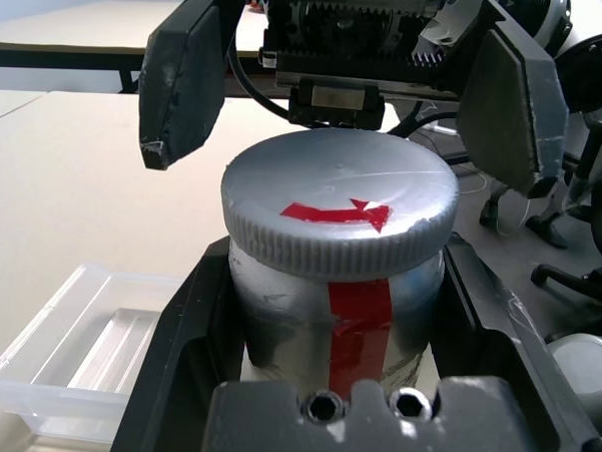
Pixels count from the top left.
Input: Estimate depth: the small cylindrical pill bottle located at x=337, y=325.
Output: 88 millimeters
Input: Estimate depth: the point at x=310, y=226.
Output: 80 millimeters
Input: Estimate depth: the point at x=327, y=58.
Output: 146 millimeters
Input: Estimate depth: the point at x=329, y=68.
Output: 147 millimeters
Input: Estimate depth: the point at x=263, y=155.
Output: 106 millimeters
